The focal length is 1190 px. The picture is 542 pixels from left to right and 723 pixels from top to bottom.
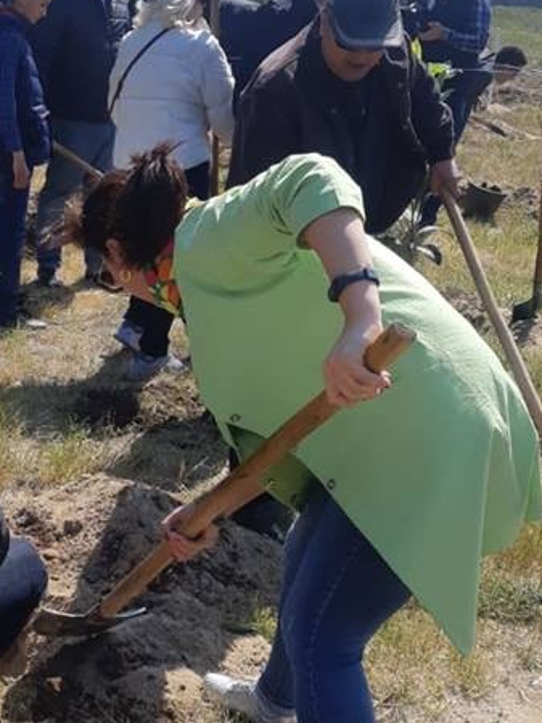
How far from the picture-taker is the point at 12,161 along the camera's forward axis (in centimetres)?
602

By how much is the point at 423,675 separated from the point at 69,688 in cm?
106

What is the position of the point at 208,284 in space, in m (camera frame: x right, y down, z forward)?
(-0.12, -0.15, 2.36)

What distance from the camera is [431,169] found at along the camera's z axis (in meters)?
4.81

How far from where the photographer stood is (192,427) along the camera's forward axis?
17.0ft

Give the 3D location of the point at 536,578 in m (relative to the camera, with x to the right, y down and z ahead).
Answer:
(0.93, 0.76, 4.27)

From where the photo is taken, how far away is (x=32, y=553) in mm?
2909

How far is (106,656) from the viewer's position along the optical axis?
3341mm

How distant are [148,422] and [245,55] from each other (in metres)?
3.70

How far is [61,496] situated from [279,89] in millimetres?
1590

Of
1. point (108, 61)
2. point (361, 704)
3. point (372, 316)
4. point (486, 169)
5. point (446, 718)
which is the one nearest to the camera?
point (372, 316)

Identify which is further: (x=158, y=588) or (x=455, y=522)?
(x=158, y=588)

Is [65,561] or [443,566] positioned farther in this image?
[65,561]

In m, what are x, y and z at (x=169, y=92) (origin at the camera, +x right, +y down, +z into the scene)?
(-0.47, -1.23, 5.53)

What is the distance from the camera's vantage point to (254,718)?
10.3 ft

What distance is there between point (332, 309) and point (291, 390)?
187mm

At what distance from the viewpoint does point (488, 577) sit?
425 centimetres

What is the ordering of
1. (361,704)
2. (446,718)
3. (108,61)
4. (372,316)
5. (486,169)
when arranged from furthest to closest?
(486,169) → (108,61) → (446,718) → (361,704) → (372,316)

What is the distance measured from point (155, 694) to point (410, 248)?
5444mm

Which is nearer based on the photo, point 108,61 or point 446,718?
point 446,718

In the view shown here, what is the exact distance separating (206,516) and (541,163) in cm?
1206

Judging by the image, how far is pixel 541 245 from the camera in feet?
23.1

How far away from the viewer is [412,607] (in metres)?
3.96
